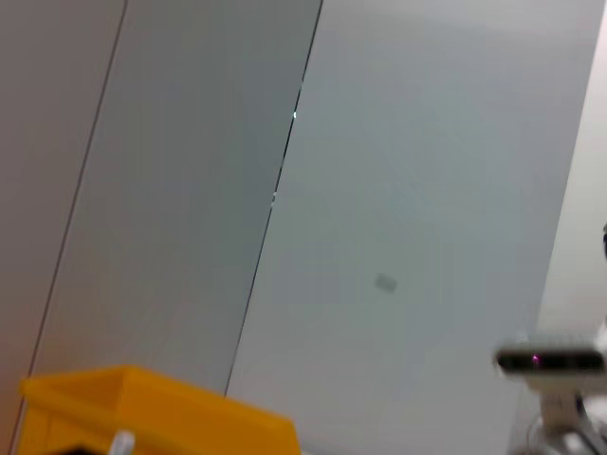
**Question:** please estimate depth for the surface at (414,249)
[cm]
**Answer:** 82.7cm

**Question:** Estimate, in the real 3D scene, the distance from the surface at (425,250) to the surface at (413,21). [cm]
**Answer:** 34.0cm

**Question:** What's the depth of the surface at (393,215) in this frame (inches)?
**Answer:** 33.1in

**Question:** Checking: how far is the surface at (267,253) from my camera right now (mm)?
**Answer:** 890mm

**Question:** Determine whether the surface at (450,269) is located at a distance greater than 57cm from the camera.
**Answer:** yes

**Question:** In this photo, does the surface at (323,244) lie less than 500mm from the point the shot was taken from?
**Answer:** no

